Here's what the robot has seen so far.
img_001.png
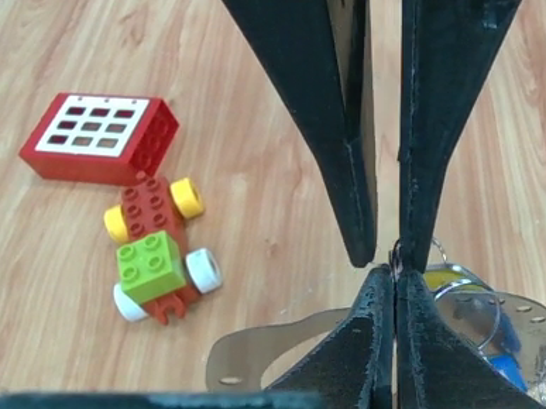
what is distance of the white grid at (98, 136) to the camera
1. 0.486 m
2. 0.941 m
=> 1. 0.486 m
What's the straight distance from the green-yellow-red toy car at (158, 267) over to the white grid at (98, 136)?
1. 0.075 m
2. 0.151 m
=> 2. 0.151 m
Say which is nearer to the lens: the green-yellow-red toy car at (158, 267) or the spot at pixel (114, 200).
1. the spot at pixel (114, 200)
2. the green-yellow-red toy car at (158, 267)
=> 2. the green-yellow-red toy car at (158, 267)
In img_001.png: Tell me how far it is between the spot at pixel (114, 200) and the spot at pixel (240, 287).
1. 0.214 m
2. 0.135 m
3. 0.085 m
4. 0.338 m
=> 2. 0.135 m
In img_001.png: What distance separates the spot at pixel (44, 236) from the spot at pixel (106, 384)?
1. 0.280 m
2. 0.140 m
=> 2. 0.140 m
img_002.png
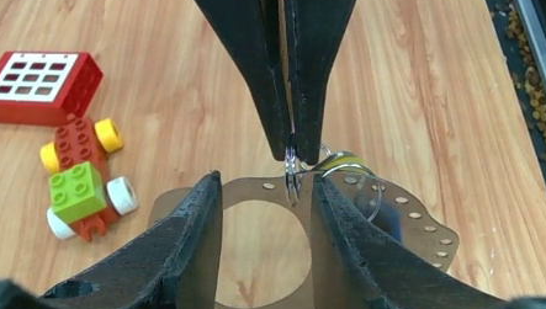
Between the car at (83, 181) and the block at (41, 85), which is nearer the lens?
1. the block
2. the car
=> 2. the car
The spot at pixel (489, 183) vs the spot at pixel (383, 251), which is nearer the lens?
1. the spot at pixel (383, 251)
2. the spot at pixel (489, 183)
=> 1. the spot at pixel (383, 251)
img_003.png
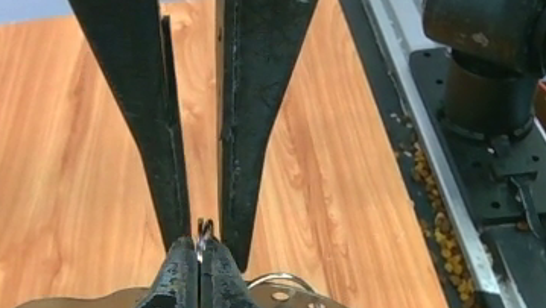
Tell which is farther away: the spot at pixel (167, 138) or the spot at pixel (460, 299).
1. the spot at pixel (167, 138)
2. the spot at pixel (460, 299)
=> 2. the spot at pixel (460, 299)
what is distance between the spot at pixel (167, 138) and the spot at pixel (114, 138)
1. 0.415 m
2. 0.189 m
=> 1. 0.415 m
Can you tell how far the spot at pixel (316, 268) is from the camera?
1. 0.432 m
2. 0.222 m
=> 1. 0.432 m
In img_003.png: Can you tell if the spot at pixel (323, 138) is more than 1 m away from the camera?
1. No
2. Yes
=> 1. No
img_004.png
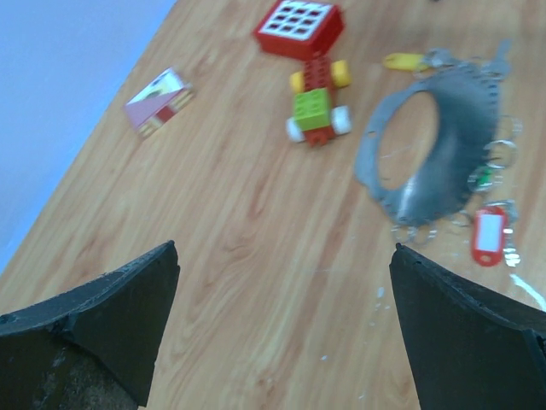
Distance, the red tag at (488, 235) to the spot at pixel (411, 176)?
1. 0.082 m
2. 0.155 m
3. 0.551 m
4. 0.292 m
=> 1. 0.082 m
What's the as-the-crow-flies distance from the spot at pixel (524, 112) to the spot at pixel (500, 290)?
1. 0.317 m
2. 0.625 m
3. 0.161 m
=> 3. 0.161 m
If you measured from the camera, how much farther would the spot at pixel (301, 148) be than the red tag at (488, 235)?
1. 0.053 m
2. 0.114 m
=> 2. 0.114 m
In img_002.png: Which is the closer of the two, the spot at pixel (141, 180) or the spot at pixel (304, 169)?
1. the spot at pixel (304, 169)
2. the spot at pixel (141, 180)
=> 1. the spot at pixel (304, 169)
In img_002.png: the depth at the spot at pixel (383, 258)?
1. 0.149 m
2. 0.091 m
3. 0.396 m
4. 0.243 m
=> 2. 0.091 m
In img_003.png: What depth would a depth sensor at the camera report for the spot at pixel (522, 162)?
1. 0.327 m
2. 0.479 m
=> 2. 0.479 m
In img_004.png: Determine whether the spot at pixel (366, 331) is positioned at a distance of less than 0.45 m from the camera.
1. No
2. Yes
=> 2. Yes
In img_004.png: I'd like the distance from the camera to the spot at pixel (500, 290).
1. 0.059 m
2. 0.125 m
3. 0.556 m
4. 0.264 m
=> 4. 0.264 m
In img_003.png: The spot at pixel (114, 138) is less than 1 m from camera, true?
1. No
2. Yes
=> 2. Yes
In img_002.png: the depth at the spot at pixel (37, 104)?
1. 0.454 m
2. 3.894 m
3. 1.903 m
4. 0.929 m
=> 1. 0.454 m
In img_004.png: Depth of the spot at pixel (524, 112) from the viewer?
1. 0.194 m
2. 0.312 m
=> 2. 0.312 m
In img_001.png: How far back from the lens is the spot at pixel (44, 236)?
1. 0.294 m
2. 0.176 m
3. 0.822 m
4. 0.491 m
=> 4. 0.491 m
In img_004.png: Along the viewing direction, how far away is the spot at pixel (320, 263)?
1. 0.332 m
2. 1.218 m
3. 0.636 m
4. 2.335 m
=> 1. 0.332 m
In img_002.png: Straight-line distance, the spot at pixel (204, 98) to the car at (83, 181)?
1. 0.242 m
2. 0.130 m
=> 2. 0.130 m
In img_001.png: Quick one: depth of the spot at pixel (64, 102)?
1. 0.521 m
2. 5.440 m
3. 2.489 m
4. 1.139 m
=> 1. 0.521 m
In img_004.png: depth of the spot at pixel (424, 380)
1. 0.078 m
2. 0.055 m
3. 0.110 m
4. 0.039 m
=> 3. 0.110 m
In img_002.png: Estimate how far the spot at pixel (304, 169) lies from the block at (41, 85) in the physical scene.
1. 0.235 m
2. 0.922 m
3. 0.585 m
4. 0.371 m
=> 4. 0.371 m
